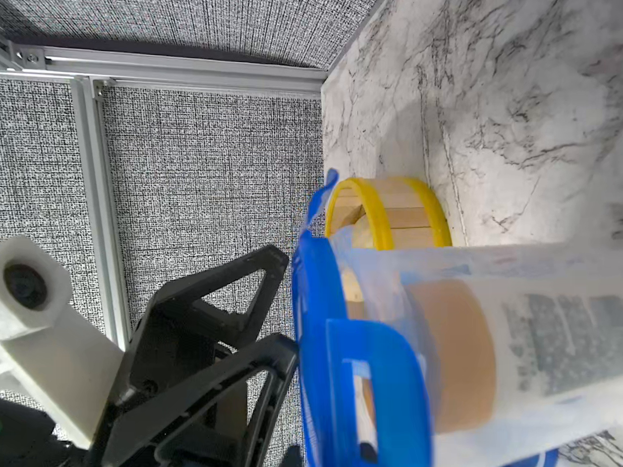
> how much do we shift the wrist sideways to center the fingers on the bottle at <593, 347>
Report lengths in inches.
3.2 in to the right
> Determine the vertical component, in the gripper camera image, of the bottle at <593, 347>'s offset from the gripper's pointing line. Report lengths in inches.
0.8 in up
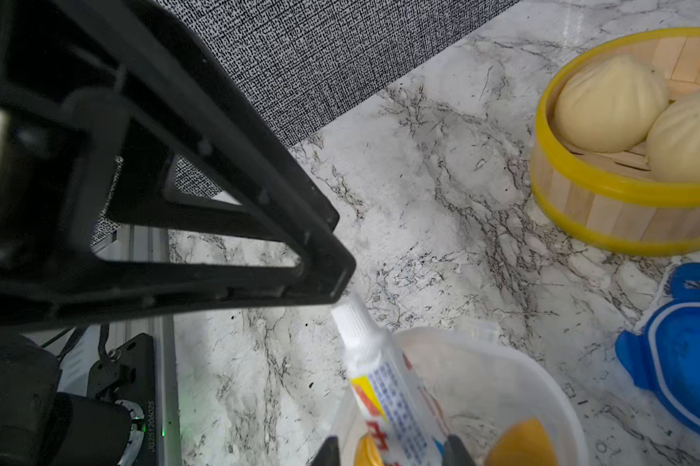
> Determine the vertical component, in the gripper camera image, of the slanted toothpaste tube at <380, 387>'s offset from the gripper's pointing line. Report lengths in inches.
0.4 in up
